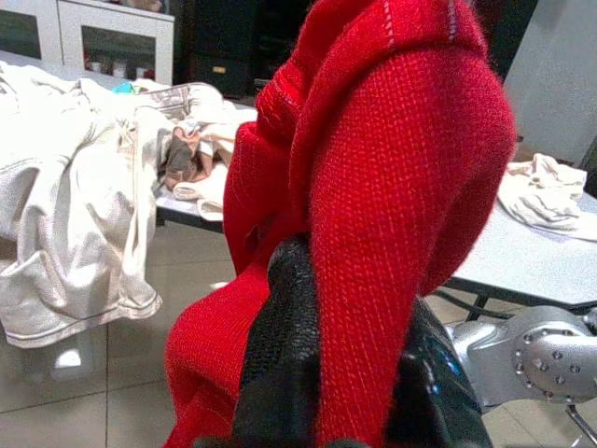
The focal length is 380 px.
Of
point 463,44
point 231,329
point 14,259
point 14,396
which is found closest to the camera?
point 463,44

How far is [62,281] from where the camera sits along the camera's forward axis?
388 millimetres

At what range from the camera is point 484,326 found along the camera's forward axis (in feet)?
0.98

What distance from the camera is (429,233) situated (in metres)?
0.06

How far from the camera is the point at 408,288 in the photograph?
0.179 feet

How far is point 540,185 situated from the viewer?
659mm

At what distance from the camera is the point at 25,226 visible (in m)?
0.36

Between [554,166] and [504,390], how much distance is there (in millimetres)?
531

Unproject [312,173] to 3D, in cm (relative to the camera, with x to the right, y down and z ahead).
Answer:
(0.2, -0.9, 6.7)

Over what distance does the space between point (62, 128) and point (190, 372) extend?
0.45 m

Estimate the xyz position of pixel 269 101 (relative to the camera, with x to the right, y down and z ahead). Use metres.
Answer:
(-0.009, -0.032, 0.096)

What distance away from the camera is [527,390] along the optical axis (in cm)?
26.6

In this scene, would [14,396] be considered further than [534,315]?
Yes

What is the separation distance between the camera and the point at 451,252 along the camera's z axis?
7.3cm

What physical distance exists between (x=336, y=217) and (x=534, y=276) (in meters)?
0.52

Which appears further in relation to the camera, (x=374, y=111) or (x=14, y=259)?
(x=14, y=259)

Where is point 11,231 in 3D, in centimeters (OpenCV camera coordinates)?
(-28.5, 0.5, 36.7)

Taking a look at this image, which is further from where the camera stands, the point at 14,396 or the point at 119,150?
the point at 14,396

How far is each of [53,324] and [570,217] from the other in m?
0.74

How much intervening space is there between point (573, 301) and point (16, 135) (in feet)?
2.19

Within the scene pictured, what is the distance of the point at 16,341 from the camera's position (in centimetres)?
38.4

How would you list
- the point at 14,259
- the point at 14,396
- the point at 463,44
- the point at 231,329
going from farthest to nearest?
the point at 14,396 > the point at 14,259 > the point at 231,329 > the point at 463,44

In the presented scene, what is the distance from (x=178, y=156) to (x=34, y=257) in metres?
0.19
